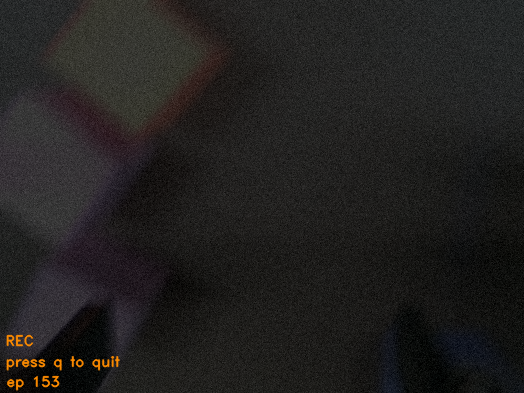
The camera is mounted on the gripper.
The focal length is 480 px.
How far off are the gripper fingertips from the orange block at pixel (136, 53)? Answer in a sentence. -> The distance from the fingertips to the orange block at pixel (136, 53) is 14.4 centimetres.
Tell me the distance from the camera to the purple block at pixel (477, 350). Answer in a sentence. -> The distance from the camera to the purple block at pixel (477, 350) is 28.5 centimetres.
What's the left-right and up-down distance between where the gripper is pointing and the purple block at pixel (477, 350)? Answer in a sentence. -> In the wrist camera view, aligning the jaws with the purple block at pixel (477, 350) takes a move of 12.6 centimetres right and 6.8 centimetres down.
